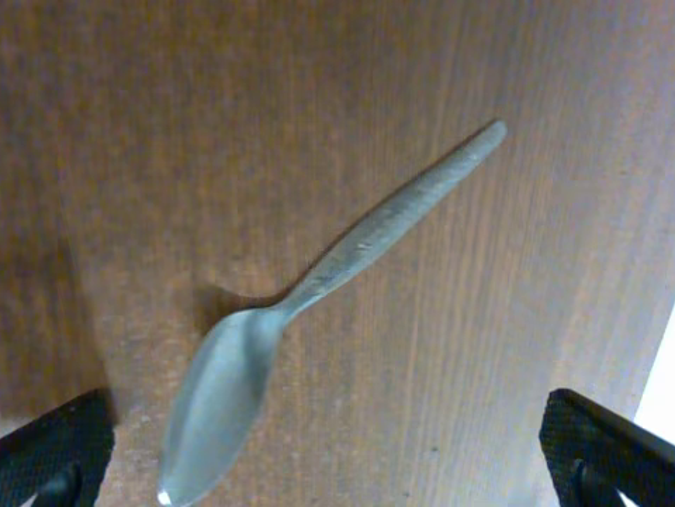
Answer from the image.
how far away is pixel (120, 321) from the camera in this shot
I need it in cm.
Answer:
Maybe 9.2 centimetres.
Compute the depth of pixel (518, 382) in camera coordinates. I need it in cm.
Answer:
Looks like 20.5 centimetres.
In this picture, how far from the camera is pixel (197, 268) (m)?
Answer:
That's 0.098 metres.
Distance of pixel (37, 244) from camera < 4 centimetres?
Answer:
nope
